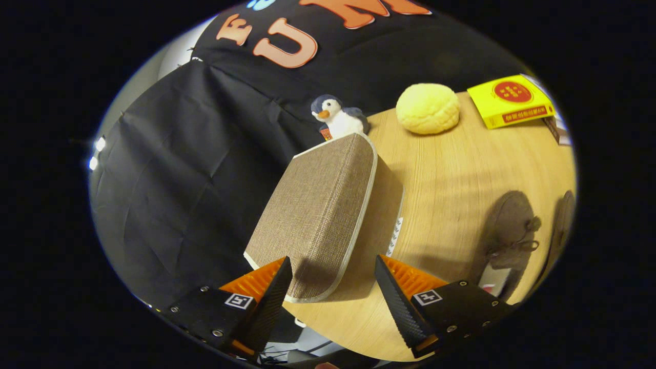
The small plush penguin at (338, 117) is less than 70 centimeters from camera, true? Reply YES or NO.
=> YES
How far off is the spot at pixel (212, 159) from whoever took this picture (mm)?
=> Its depth is about 703 millimeters.
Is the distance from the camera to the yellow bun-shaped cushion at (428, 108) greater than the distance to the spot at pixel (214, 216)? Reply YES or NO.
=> NO
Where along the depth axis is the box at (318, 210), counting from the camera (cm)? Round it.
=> 20 centimeters.
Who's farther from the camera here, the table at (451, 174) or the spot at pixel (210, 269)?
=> I think the spot at pixel (210, 269).
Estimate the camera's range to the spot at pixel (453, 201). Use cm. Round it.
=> Around 25 centimeters.
